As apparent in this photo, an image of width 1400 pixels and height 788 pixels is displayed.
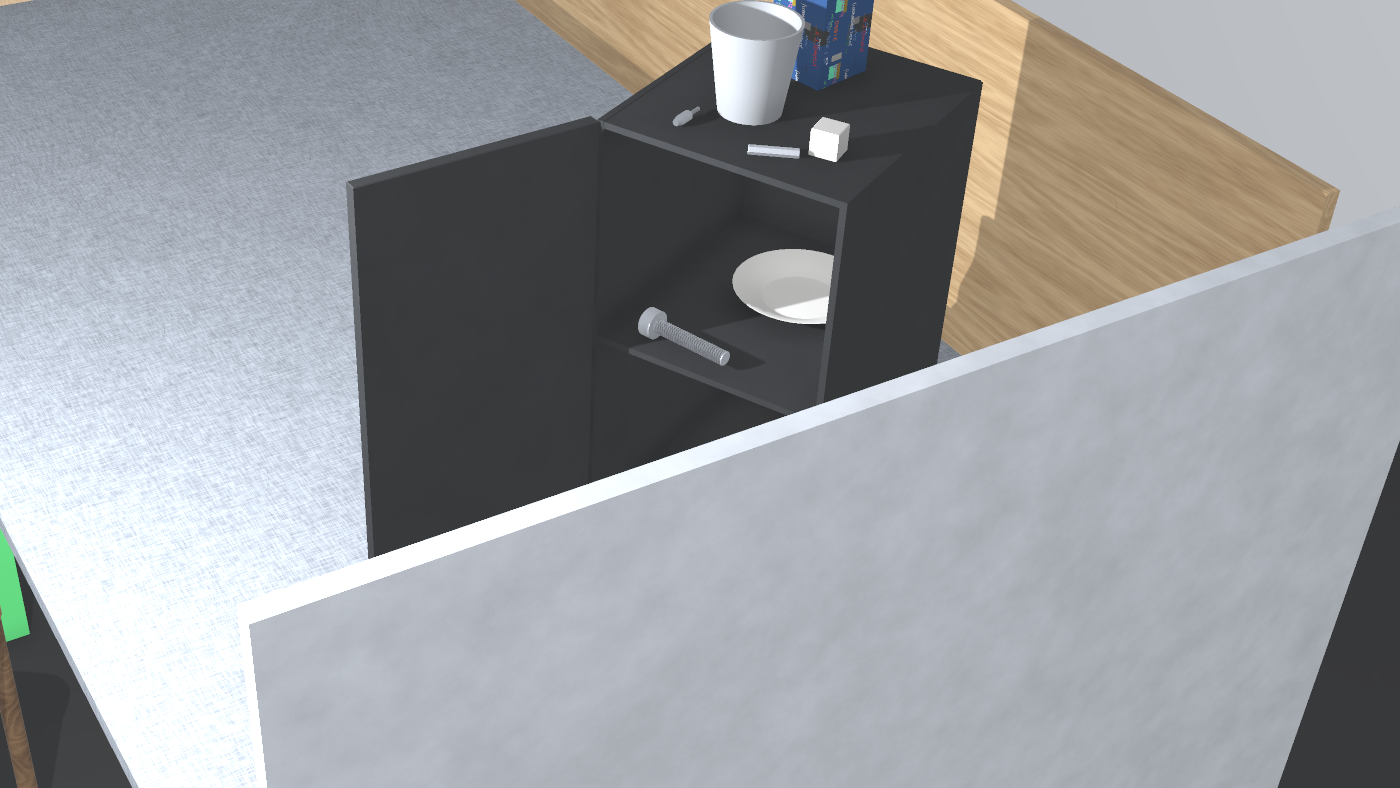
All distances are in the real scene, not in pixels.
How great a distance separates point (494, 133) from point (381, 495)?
1051 millimetres

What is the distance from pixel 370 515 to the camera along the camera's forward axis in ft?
6.046

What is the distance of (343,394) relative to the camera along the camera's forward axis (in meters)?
2.208

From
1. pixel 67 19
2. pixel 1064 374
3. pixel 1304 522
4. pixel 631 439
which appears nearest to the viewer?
pixel 1064 374

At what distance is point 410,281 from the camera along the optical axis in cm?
171.5

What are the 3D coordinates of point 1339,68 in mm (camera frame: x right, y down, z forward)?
(1414, -720, 4085)

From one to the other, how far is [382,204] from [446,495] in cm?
36.3

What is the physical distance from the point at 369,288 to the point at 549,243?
194 mm

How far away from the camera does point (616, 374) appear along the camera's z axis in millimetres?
1967

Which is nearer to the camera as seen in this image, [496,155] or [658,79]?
[496,155]

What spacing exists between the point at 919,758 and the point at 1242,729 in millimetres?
513

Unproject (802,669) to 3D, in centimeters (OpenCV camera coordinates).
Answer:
(8.0, 21.6, 144.9)

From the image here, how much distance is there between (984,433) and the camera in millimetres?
1416

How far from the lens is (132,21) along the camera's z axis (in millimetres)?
2999

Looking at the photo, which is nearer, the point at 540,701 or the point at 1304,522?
the point at 540,701

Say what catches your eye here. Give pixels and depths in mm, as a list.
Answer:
- plug (684, 117): 1750 mm
- block (829, 139): 1703 mm

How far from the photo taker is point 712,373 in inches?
72.88

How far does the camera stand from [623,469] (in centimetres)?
206.7
